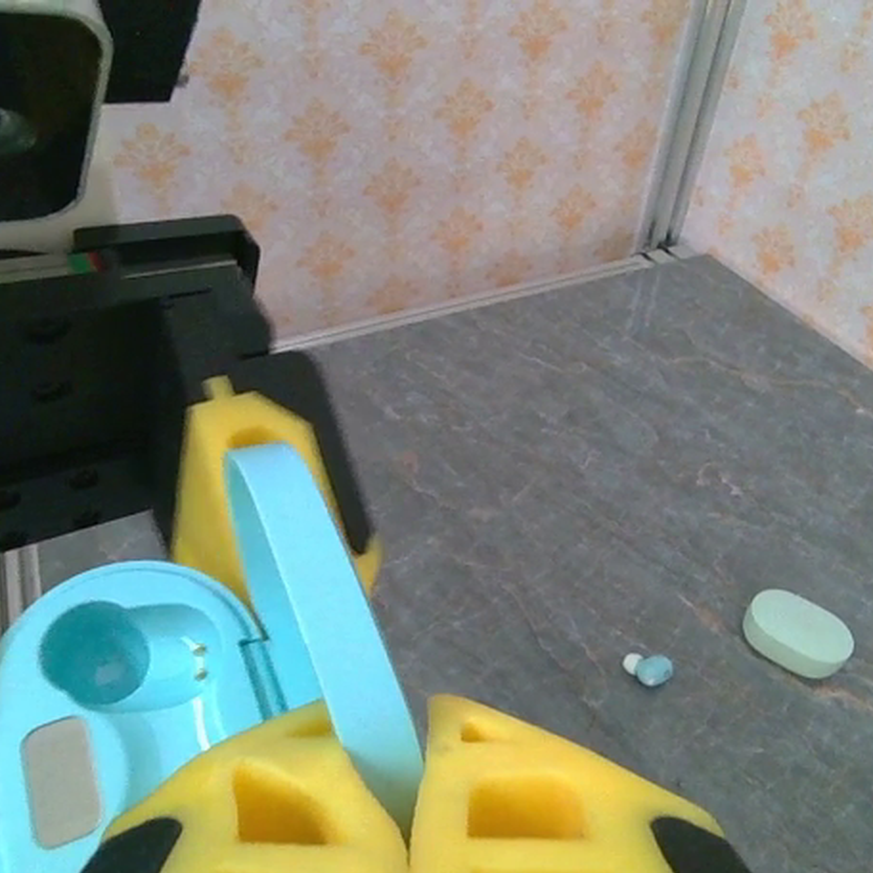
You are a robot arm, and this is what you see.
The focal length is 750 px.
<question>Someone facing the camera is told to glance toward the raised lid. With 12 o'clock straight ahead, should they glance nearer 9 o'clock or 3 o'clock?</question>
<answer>3 o'clock</answer>
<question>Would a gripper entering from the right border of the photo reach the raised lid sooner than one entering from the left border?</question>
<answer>No</answer>
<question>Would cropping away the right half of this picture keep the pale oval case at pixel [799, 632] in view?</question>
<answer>No</answer>
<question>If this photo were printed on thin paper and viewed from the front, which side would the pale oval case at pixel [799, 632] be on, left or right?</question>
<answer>Right</answer>
